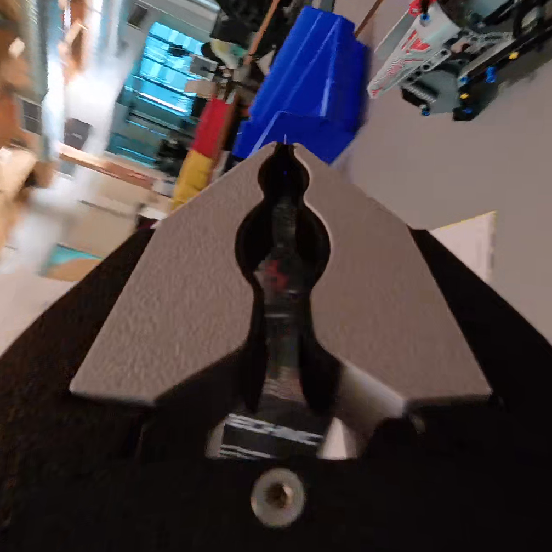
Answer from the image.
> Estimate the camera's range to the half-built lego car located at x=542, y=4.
233 millimetres
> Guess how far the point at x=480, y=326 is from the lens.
78 millimetres
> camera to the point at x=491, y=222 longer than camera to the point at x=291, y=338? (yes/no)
no
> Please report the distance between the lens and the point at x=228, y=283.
85 millimetres
